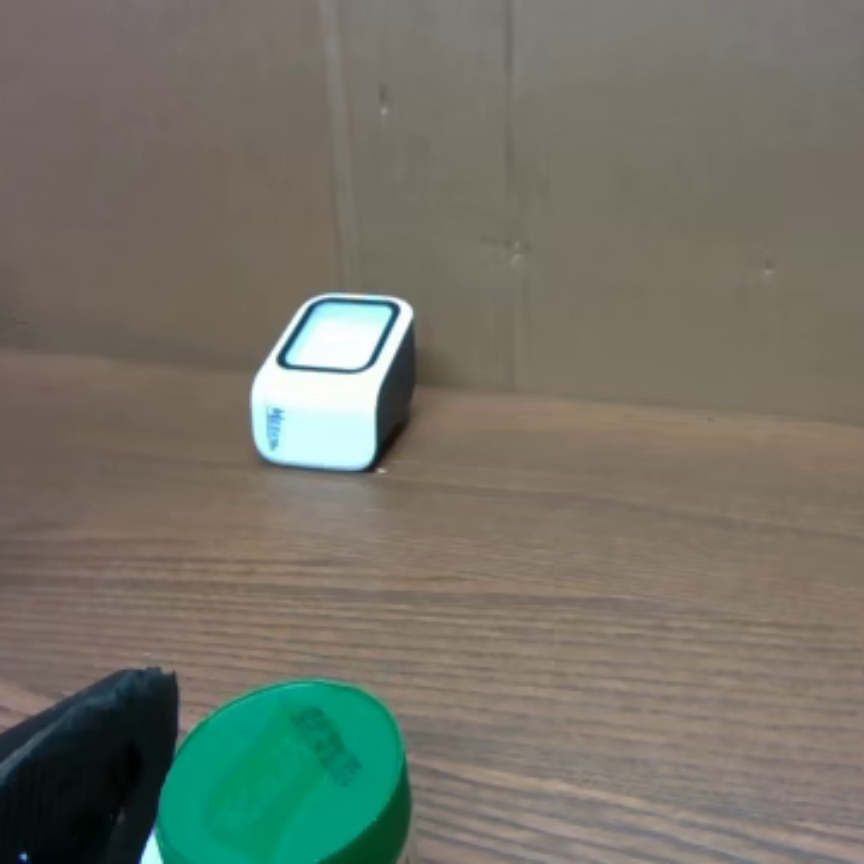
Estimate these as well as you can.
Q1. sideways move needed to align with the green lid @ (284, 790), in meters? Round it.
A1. Left by 0.07 m

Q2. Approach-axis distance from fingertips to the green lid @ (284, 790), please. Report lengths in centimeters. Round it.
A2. About 7 cm

